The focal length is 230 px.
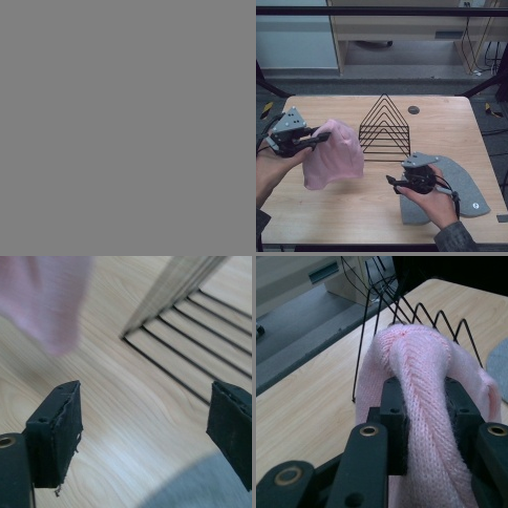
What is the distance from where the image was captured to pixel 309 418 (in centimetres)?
42.0

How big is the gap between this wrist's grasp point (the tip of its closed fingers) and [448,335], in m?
0.428

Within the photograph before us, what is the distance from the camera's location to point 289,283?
4.377 ft

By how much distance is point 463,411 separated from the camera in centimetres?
8.1

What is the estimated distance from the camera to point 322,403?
0.438 metres

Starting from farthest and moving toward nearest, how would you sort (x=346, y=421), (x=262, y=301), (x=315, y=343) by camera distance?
1. (x=315, y=343)
2. (x=262, y=301)
3. (x=346, y=421)

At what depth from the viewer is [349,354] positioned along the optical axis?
51.9cm

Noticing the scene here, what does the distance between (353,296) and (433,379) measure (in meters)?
1.903

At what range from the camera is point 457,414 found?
7.8 centimetres

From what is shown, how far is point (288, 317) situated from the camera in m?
1.880

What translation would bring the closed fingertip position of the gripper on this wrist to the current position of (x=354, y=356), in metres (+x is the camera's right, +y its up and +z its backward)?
(-0.078, 0.065, -0.400)

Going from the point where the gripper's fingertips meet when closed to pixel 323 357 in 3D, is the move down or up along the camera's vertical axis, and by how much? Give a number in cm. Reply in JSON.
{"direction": "up", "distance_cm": 6.4}

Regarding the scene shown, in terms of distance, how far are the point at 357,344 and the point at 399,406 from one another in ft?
1.539

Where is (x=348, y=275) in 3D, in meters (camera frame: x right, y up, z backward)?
(-0.230, 0.751, -1.618)

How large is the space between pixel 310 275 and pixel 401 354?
59.24 inches

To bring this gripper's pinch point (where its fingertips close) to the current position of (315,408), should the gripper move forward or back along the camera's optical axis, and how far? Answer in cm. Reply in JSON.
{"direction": "forward", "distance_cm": 31.9}

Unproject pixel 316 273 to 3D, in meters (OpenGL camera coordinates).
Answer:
(-0.398, 0.664, -1.415)

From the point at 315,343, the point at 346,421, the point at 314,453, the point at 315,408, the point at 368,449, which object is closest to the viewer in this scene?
the point at 368,449

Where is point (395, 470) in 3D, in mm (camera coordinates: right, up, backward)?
(5, -31, -80)

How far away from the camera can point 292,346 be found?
160.3cm

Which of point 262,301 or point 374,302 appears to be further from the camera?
point 374,302

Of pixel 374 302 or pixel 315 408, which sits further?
pixel 374 302

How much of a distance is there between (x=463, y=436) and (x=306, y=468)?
5.2 centimetres

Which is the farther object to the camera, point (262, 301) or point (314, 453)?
point (262, 301)

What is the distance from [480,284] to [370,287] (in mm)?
897

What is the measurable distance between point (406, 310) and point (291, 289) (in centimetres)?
102.2

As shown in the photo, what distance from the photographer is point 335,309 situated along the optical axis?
184.9 cm
